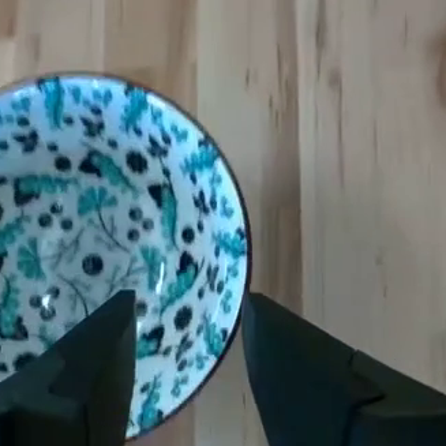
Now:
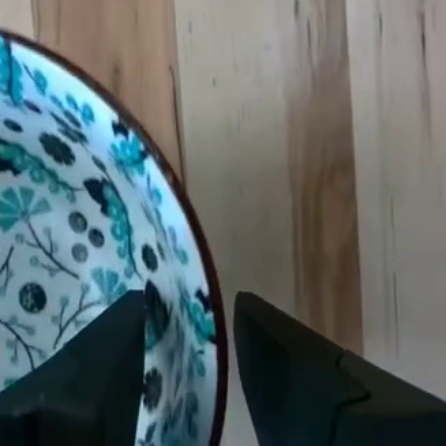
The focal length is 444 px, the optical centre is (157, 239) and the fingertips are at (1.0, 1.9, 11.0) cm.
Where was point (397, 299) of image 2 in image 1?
[324, 278]
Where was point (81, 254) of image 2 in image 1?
[134, 235]
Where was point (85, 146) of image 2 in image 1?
[161, 159]
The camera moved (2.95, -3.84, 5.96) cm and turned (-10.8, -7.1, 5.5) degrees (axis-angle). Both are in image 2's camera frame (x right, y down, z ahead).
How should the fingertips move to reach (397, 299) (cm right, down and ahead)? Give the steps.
Same point in image 1: (324, 278)
Lens distortion: small
Corrected for the turn = (324, 278) rotated by (10.8, 7.1, -5.5) degrees = (390, 174)
Disparity in y = 174 - 299 = -125 px
Pixels from centre = 174 - 239 = -65 px
Depth = (focal length · move down - pixels from centre · move ahead) / disparity = (444 · (-3.84) - (-65) · 5.96) / (-125) = (-1704.96 - (-387.4)) / (-125) = -1317.56 / (-125) = 10.5 cm
Right of the camera = (x - centre x) · depth / focal length = (397 - 157) · 10.5 / 444 = 5.7 cm
Down from the camera = (y - centre y) · depth / focal length = (299 - 239) · 10.5 / 444 = 1.4 cm
From the fingertips = (right, down, depth) - fingertips = (5.7, 1.4, 10.5) - (1.0, 1.9, 11.0) = (4.7, -0.5, -0.5) cm
Between the fingers? maybe
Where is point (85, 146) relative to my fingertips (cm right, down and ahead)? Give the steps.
Same point in image 1: (161, 159)
Lens distortion: small
Corrected for the turn = (161, 159) rotated by (10.8, 7.1, -5.5) degrees = (206, 65)
Disparity in x = 206 - 85 = 121 px
Pixels from centre = 206 - 157 = 49 px
Depth = (focal length · move right - pixels from centre · move ahead) / disparity = (444 · 2.95 - 49 · 5.96) / 121 = (1309.8 - 292.04) / 121 = 1017.76 / 121 = 8.4 cm
Right of the camera = (x - centre x) · depth / focal length = (85 - 157) · 8.4 / 444 = -1.4 cm
Down from the camera = (y - centre y) · depth / focal length = (146 - 239) · 8.4 / 444 = -1.8 cm
From the fingertips = (right, down, depth) - fingertips = (-1.4, -1.8, 8.4) - (1.0, 1.9, 11.0) = (-2.4, -3.7, -2.6) cm
Between the fingers? no
